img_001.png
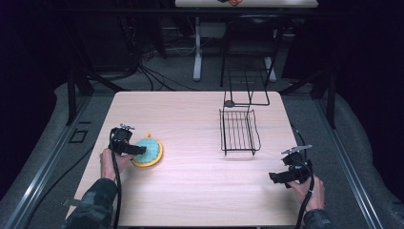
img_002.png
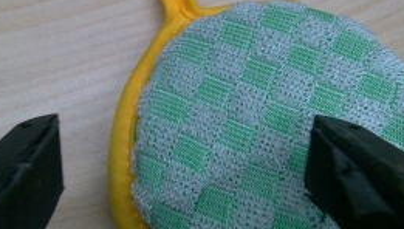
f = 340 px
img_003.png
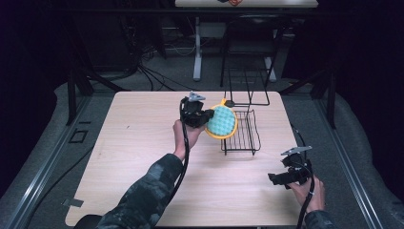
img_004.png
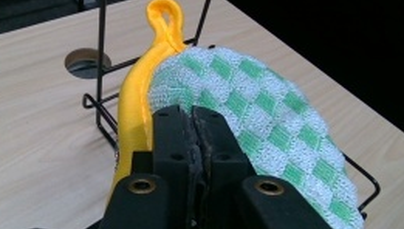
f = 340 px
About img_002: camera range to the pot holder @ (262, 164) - 0.104 m
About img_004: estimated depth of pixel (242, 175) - 0.083 m
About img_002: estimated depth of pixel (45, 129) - 0.081 m
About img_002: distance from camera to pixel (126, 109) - 0.119 m
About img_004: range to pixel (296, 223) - 0.063 m
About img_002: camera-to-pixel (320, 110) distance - 0.112 m
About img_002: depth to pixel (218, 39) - 0.115 m
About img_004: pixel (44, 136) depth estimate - 0.278 m
